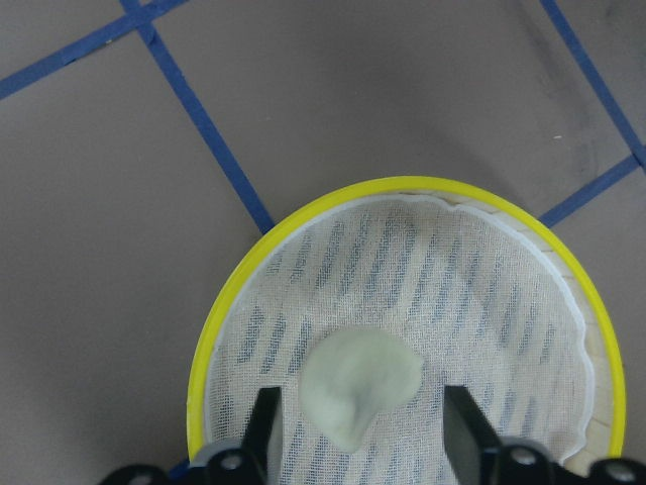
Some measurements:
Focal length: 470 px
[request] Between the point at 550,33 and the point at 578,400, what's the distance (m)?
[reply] 0.238
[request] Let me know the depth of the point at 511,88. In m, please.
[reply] 0.312
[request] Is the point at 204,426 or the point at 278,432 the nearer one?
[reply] point at 278,432
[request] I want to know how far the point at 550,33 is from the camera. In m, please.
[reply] 0.318
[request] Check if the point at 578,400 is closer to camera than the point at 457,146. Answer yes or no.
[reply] Yes
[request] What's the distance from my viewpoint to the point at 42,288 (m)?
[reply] 0.269
